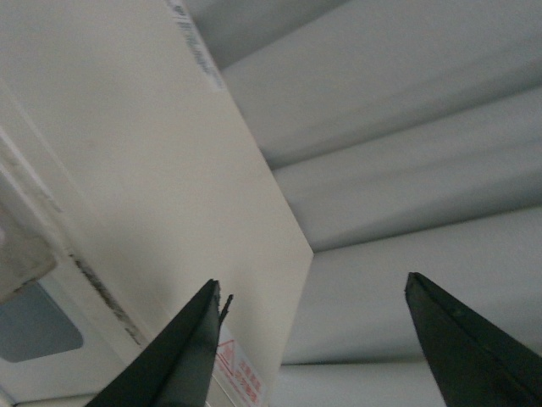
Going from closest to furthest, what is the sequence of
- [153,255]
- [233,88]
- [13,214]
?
[13,214]
[153,255]
[233,88]

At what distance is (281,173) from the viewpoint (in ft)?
1.062

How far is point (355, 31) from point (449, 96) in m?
0.085

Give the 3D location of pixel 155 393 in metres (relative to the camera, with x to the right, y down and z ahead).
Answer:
(-0.021, 0.034, 0.060)

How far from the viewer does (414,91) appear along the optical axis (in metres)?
0.252

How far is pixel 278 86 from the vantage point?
0.283m

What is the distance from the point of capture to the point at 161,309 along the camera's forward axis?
0.515ft

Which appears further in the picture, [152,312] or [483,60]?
[483,60]

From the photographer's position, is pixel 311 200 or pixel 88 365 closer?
pixel 88 365

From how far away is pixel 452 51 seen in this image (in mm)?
233

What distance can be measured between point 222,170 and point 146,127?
0.226ft

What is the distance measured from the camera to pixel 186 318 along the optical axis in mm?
81

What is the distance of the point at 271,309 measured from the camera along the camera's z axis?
244 mm

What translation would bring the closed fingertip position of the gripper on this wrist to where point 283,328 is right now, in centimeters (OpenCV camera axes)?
(0.1, 6.8, 15.1)

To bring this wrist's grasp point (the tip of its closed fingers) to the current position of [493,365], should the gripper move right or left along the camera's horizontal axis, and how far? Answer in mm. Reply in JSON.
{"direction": "right", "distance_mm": 36}

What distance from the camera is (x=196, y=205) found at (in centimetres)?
20.7

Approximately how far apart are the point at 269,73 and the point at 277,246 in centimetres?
14.5

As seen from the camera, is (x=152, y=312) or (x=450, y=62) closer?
(x=152, y=312)

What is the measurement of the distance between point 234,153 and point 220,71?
8.5 cm

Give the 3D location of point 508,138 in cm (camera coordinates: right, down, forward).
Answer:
(17.9, -5.2, 25.2)

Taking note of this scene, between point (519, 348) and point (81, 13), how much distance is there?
0.227m

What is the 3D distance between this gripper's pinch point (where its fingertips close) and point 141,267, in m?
0.088

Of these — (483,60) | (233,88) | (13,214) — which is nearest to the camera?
(13,214)

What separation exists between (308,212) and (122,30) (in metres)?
0.217

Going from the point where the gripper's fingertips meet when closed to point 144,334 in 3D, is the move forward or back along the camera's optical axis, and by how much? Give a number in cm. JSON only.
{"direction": "forward", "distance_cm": 5.0}

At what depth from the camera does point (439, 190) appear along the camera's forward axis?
0.946ft

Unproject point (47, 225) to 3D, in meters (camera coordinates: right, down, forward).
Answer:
(-0.089, 0.007, 0.133)
